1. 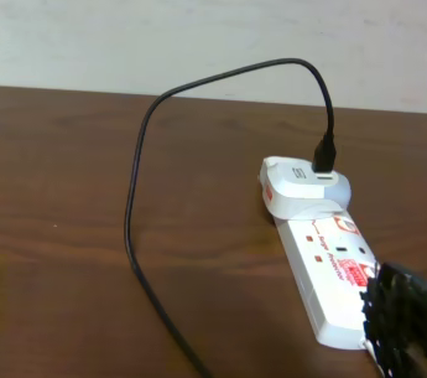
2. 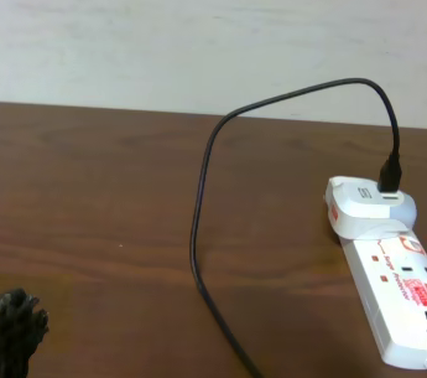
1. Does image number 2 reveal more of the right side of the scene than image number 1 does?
No
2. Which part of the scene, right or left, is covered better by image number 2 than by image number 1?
Left
